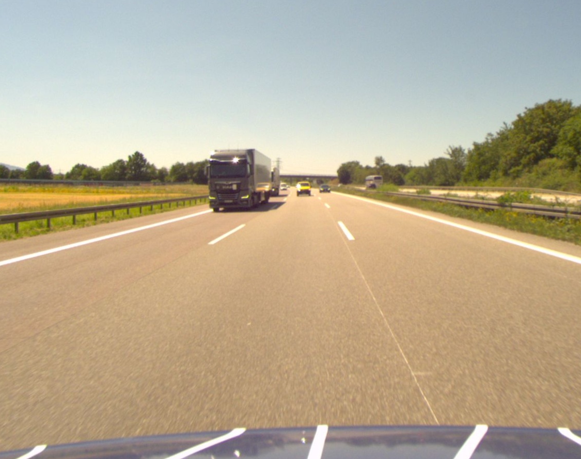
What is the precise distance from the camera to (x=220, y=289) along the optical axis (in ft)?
25.6

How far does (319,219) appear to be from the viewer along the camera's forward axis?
21.5 meters

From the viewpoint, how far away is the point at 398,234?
14.6 meters

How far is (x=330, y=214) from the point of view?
24315 mm

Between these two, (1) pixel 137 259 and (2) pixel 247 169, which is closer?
(1) pixel 137 259

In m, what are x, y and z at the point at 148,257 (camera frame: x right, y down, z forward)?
(-3.28, 0.63, 11.43)

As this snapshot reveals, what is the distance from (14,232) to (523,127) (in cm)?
6909

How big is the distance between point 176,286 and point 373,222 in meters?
11.9

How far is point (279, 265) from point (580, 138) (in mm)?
60555

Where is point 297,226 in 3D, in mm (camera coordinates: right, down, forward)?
(331, -158, 18347)

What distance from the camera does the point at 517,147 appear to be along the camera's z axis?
221 ft

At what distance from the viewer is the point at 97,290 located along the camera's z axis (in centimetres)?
807

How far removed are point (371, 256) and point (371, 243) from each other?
2019 mm

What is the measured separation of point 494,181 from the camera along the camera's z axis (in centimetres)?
7260

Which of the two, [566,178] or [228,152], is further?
[566,178]

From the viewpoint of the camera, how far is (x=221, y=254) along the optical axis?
11569 mm

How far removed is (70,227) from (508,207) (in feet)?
58.2

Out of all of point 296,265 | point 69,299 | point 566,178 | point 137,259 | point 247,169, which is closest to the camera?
point 69,299

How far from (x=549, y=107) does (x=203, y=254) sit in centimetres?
6651

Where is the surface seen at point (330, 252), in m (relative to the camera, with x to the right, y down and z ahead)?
(1.01, 0.53, 11.36)

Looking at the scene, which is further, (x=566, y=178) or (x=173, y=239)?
(x=566, y=178)

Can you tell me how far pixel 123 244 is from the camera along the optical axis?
1439 centimetres

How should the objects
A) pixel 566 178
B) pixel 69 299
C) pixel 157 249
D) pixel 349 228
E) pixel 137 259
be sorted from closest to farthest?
1. pixel 69 299
2. pixel 137 259
3. pixel 157 249
4. pixel 349 228
5. pixel 566 178
